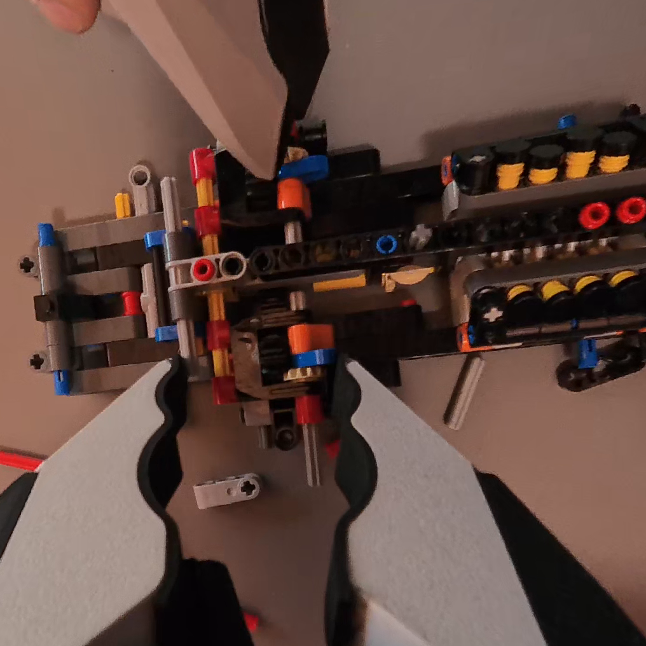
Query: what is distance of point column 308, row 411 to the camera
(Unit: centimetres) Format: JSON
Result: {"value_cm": 14.1}
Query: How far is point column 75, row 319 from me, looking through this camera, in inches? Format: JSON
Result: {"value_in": 6.4}
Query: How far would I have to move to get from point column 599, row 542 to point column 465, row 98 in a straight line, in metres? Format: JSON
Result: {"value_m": 0.143}
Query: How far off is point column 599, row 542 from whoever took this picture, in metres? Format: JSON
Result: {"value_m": 0.163}
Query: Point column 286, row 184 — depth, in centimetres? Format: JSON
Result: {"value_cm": 15.2}
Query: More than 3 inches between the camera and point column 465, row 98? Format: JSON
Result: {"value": true}
